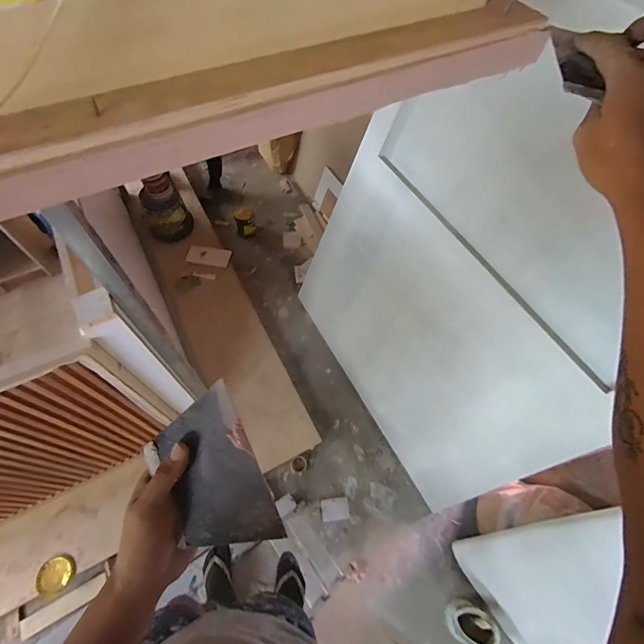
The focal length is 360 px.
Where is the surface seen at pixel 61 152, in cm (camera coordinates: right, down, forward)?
(-15.6, -10.1, 21.4)

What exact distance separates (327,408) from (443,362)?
2.617 feet

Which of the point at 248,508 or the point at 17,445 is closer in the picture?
the point at 248,508

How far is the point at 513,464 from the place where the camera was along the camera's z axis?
1.589 metres

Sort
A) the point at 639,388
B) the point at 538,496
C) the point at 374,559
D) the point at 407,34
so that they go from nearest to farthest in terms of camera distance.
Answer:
the point at 639,388
the point at 407,34
the point at 538,496
the point at 374,559

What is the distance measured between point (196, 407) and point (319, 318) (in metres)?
1.992

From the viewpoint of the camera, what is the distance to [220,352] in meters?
2.305

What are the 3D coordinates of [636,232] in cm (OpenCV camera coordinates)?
(23.5, -6.7, 26.8)

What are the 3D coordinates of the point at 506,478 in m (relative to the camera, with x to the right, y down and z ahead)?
(0.835, 0.708, 1.626)

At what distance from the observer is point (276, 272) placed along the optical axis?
8.897 feet

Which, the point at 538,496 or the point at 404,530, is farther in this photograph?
the point at 404,530

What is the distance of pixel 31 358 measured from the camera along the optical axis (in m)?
1.030

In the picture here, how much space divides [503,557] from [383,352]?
1123mm

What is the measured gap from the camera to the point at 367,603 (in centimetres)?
179.9

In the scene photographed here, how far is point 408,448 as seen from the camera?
2053 mm

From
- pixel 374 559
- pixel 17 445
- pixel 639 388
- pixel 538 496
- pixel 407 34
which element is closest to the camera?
pixel 639 388

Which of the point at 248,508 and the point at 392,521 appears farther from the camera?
the point at 392,521

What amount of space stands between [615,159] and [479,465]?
175.8 centimetres

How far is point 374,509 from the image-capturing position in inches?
78.68

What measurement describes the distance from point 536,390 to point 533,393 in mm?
18

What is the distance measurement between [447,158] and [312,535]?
1.809 meters

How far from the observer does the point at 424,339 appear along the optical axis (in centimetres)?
186.8

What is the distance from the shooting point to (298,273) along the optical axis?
2.673 m
